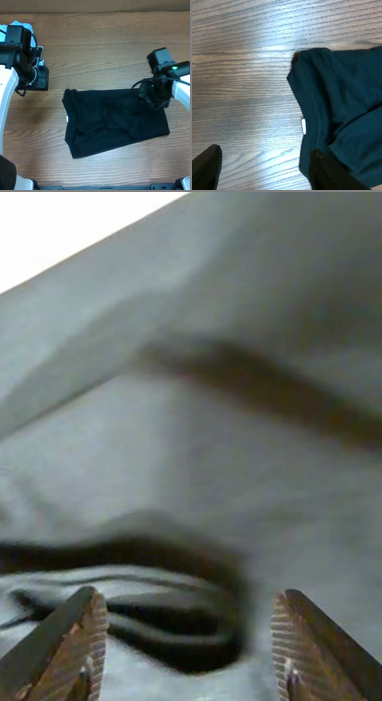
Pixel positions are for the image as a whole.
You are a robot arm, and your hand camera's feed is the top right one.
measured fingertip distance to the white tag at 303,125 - 0.202 m
